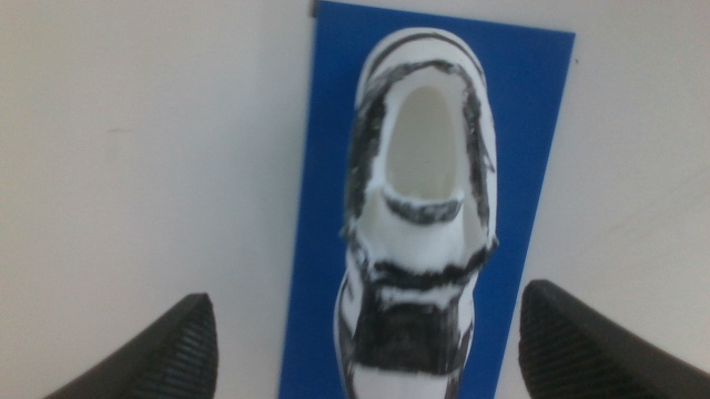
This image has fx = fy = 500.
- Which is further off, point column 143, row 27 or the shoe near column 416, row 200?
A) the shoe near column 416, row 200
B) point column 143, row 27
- B) point column 143, row 27
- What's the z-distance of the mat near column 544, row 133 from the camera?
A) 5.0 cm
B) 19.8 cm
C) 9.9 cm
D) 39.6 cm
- B) 19.8 cm
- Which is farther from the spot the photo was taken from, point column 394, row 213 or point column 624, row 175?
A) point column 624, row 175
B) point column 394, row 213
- A) point column 624, row 175
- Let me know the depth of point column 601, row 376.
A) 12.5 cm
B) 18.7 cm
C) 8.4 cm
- C) 8.4 cm
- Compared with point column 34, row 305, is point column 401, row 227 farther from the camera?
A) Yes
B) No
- B) No
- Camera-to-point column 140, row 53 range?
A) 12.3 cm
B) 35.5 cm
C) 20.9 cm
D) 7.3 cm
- C) 20.9 cm
